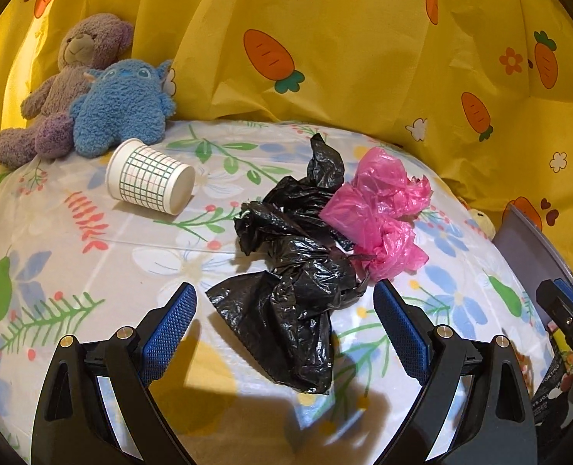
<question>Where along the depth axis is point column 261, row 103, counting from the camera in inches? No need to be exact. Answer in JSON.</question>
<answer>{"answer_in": 17}</answer>
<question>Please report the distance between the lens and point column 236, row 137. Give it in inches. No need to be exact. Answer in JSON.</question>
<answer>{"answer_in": 14}</answer>
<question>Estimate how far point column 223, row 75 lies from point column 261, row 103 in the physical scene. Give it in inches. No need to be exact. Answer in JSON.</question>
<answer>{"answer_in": 4}</answer>
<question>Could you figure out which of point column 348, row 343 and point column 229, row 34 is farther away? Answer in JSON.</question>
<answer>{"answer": "point column 229, row 34"}</answer>
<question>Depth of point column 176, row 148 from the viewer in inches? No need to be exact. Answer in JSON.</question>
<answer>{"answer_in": 12}</answer>
